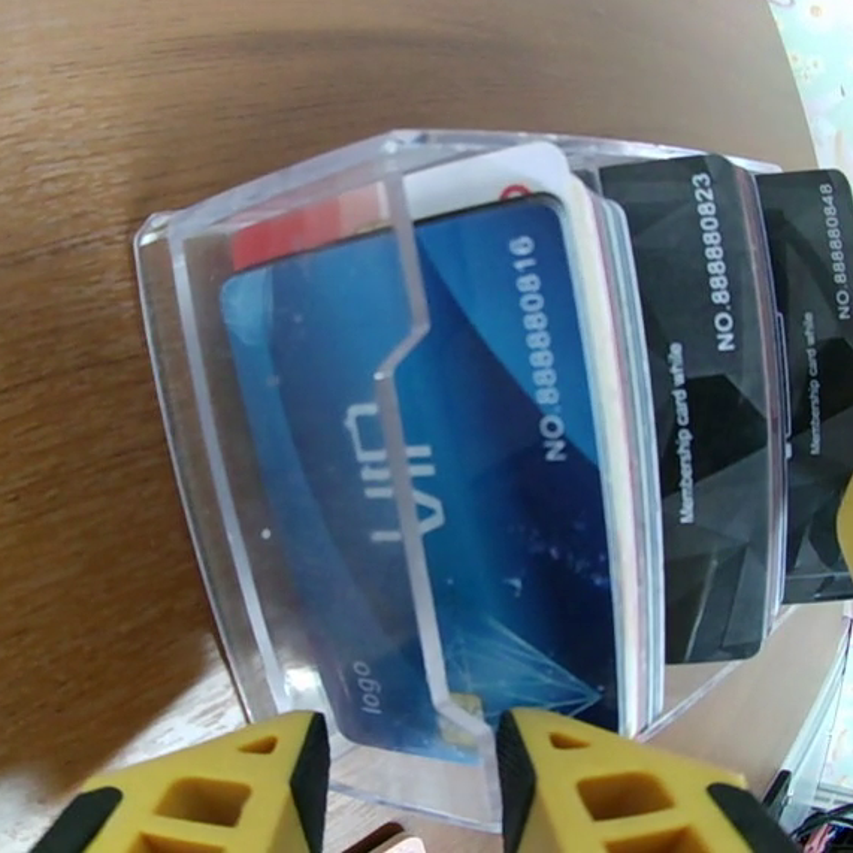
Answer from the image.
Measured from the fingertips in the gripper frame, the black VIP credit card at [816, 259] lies 0.074 m to the right, 0.065 m up and 0.045 m forward.
